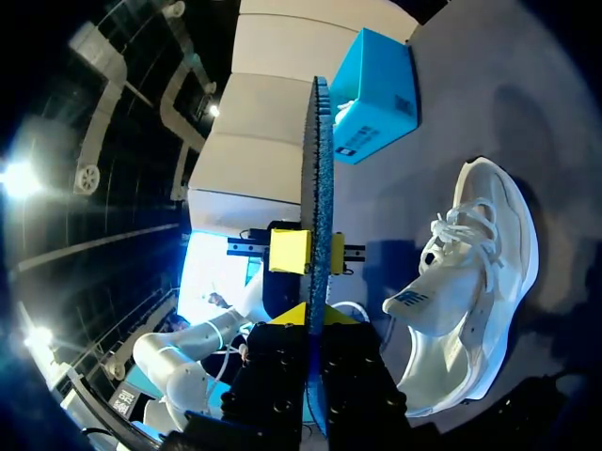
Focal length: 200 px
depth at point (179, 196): 15 ft
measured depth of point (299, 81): 6 ft
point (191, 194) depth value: 5 ft
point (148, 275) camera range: 12 ft
